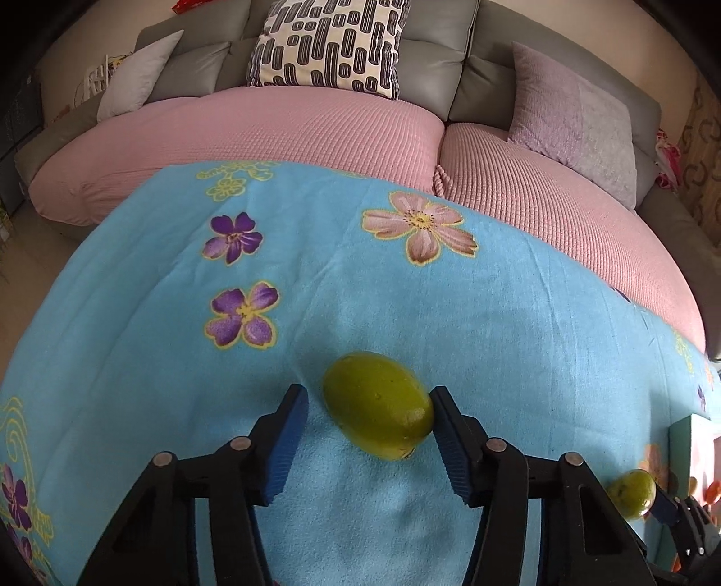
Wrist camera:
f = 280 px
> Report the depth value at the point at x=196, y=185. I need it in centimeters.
roughly 19.3cm
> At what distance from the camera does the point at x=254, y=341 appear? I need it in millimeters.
roughly 130mm
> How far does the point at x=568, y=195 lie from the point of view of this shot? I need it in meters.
roughly 0.326m
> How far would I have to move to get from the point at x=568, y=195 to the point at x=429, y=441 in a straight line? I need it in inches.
roughly 17.5in
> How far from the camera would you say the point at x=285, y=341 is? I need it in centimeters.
roughly 13.4cm
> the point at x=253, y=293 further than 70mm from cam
yes
